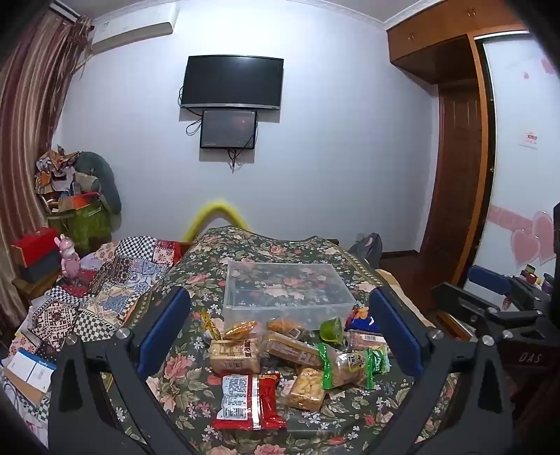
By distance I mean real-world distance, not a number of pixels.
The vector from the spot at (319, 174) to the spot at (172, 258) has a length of 1.2 m.
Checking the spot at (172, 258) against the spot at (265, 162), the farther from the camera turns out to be the spot at (265, 162).
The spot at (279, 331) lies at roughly 0.3 m from the camera.
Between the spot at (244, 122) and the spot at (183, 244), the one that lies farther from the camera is the spot at (244, 122).
